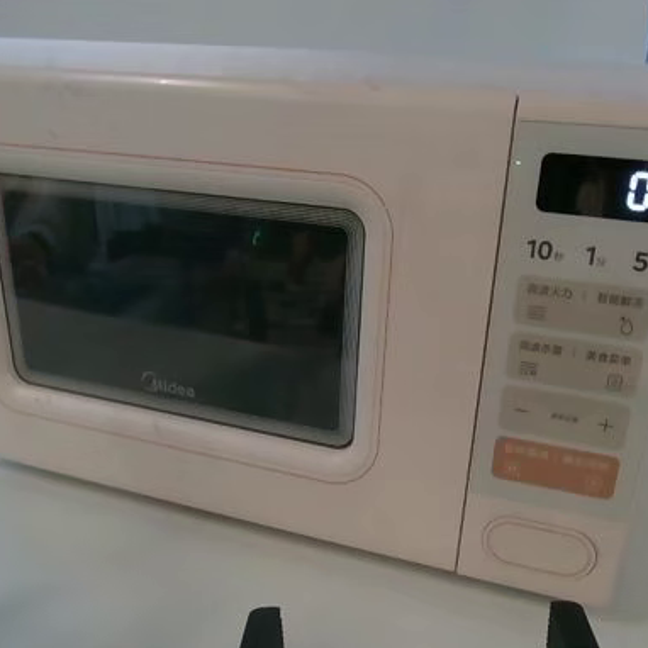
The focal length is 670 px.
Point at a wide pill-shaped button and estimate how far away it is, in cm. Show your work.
Position in the image: (538, 545)
Opposite edges: (484, 536), (596, 558)
Apparent size = √((596 - 484)² + (558 - 536)²) = 114 px
Physical size ≈ 5.6 cm
Depth = focal length × physical size / apparent size = 670 × 5.6 / 114 = 32.9 cm
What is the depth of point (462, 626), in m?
0.342
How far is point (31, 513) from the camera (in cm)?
40.6
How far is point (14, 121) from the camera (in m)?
0.337
